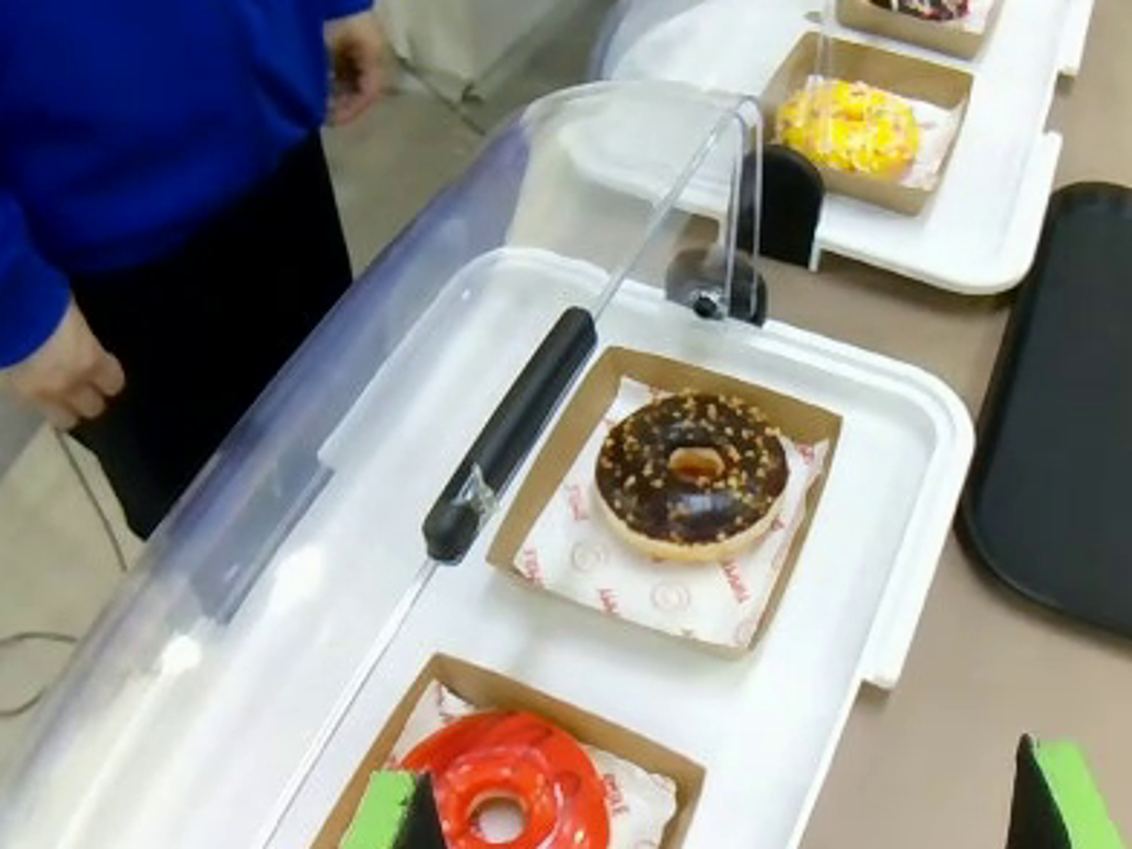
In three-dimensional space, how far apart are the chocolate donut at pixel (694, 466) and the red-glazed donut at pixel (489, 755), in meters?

approximately 0.175 meters

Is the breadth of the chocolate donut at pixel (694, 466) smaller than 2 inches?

no

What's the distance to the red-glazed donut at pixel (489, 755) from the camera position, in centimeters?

approximately 41.1 centimeters

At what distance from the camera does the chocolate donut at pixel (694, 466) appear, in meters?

approximately 0.508 meters

